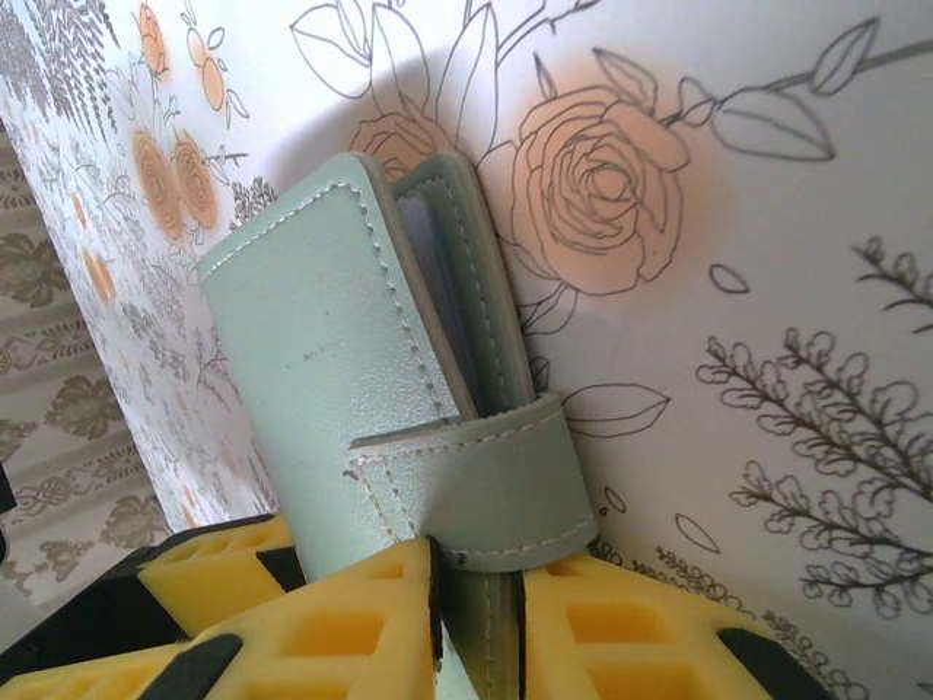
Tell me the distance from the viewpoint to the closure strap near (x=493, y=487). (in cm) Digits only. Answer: 8.0
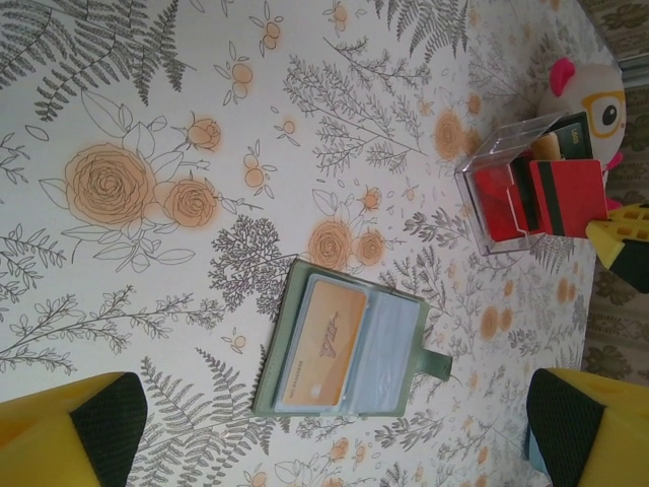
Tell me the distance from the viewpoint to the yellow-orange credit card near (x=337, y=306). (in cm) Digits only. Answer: 28.4
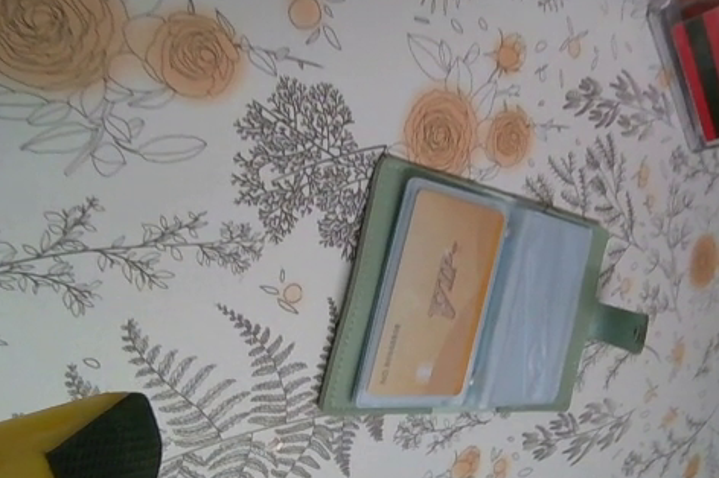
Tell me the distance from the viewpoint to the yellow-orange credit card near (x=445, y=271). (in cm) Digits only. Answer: 25.6
